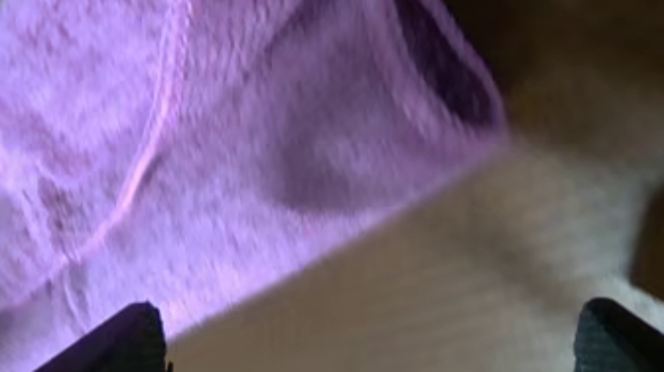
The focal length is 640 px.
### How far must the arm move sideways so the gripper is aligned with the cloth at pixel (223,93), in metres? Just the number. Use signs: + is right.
-0.031

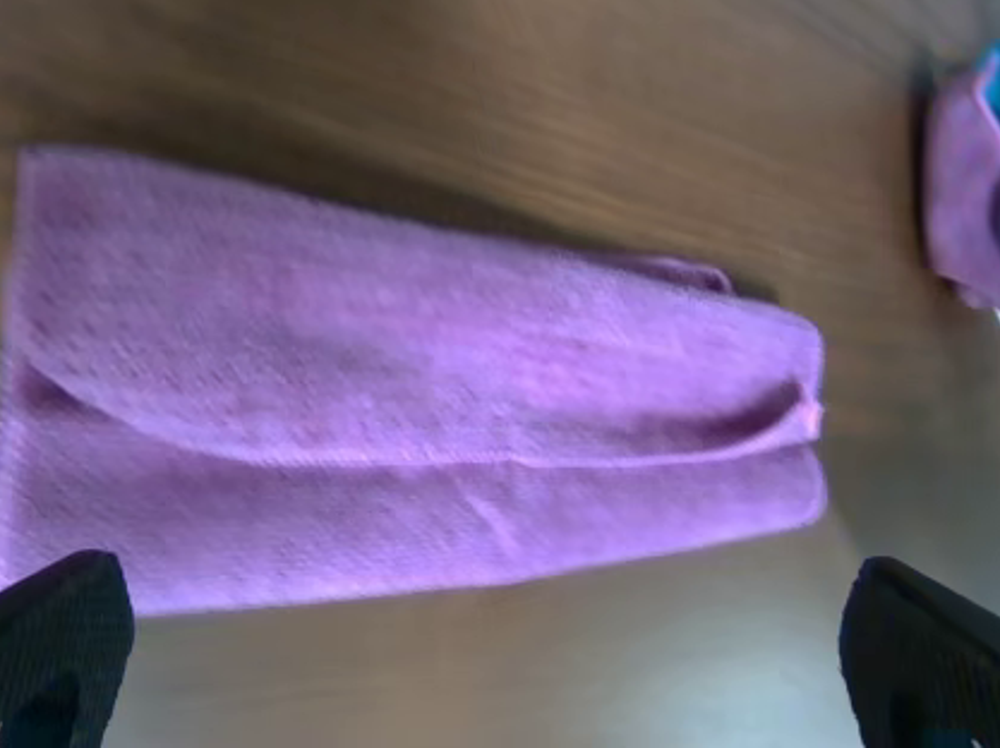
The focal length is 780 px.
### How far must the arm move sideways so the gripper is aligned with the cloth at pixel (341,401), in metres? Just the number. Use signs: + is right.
-0.035

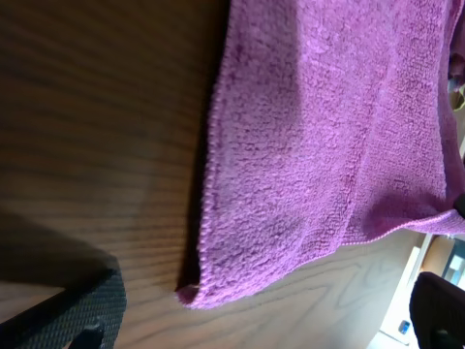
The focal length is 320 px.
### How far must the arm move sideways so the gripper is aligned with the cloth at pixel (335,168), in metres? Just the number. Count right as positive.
0.044

